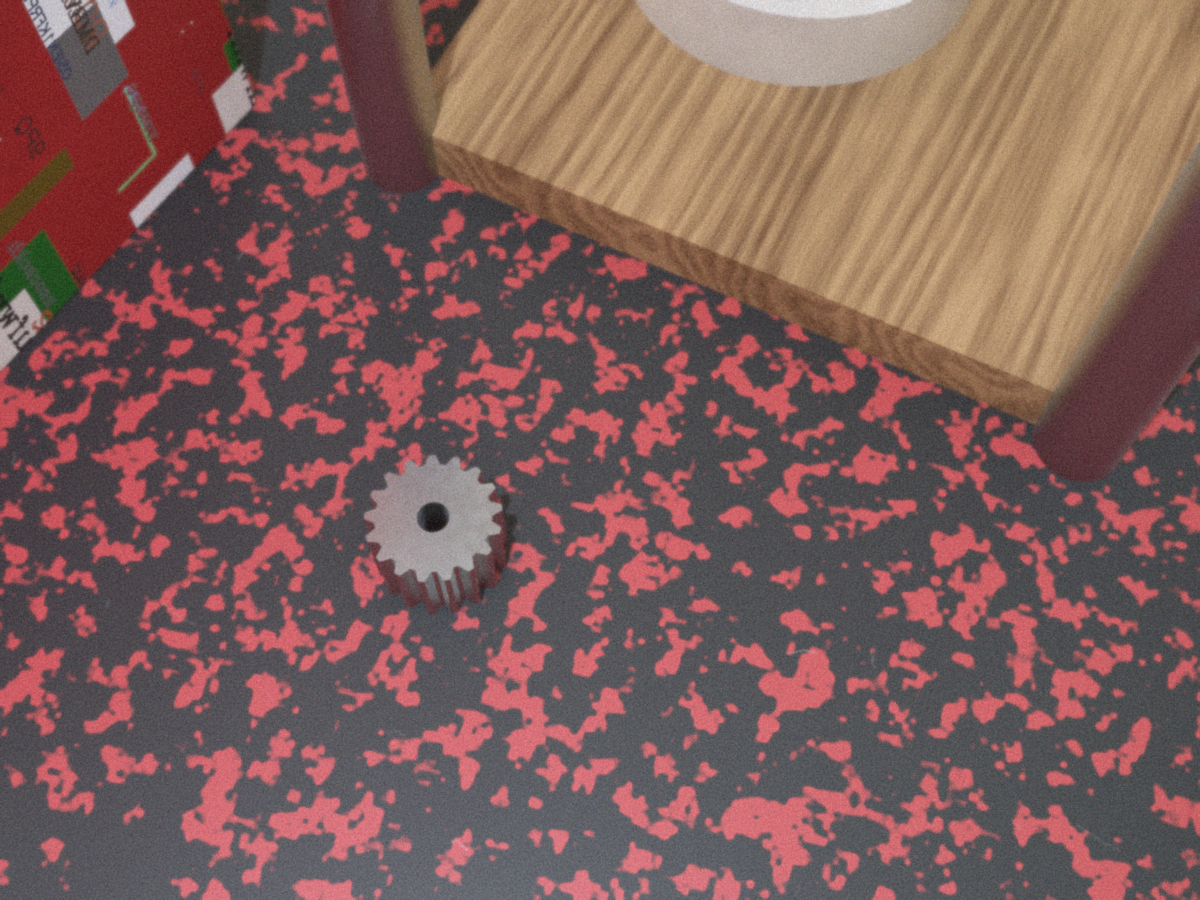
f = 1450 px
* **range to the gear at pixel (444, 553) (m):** 0.302
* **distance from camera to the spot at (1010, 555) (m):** 0.323
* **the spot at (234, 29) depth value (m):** 0.391
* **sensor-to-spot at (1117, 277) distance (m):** 0.336
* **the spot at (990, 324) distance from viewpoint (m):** 0.331
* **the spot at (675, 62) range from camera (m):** 0.365
